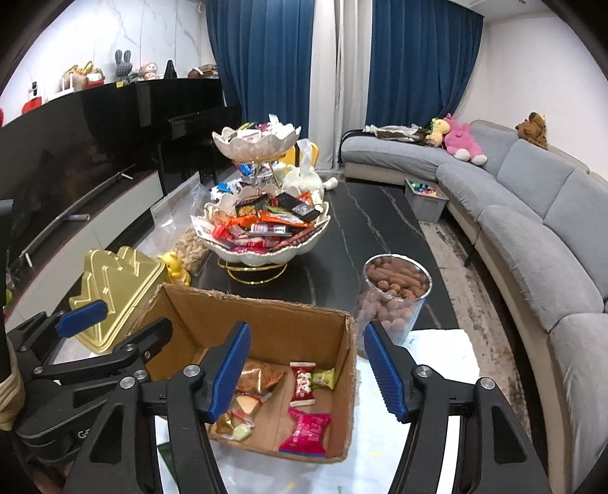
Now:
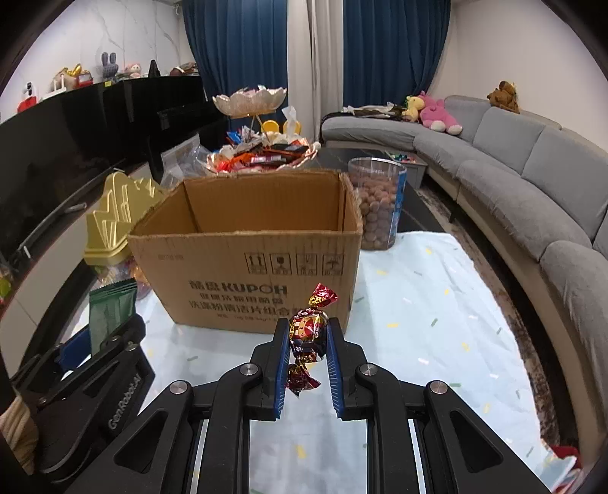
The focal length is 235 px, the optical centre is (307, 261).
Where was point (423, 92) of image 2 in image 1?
[450, 115]
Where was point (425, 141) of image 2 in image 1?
[449, 173]
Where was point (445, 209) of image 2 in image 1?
[461, 249]
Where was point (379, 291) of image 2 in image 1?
[371, 415]
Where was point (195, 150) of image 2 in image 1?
[193, 191]
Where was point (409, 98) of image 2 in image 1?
[434, 120]
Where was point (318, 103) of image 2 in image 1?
[340, 119]
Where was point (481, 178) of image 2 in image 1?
[505, 230]
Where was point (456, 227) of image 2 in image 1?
[470, 272]
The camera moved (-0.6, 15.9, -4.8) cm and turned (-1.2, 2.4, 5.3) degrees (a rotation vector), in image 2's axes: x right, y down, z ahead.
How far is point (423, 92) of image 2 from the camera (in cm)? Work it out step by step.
In image 1: (450, 115)
Lens distortion: too large to triangulate
Depth by eye ≈ 184.3 cm
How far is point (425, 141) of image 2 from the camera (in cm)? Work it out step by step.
In image 1: (449, 173)
Lens distortion: too large to triangulate
Depth by eye ≈ 136.6 cm
